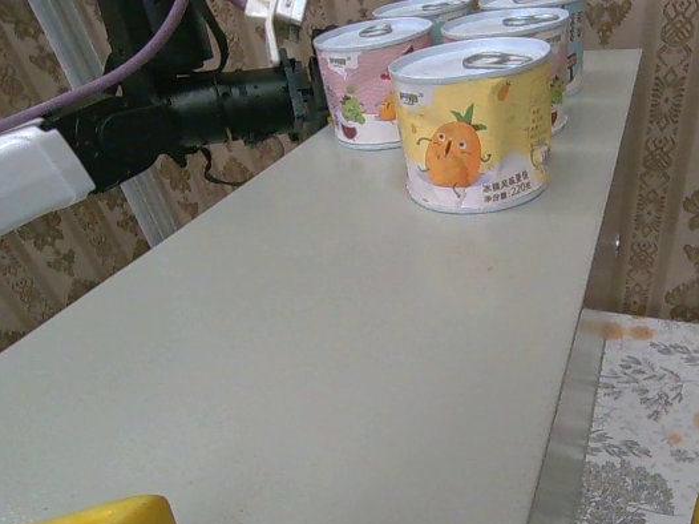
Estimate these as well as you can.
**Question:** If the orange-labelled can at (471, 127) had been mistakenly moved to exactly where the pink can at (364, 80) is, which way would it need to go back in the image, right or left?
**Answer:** Right

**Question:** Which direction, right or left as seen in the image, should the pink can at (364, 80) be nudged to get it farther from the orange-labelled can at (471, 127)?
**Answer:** Left

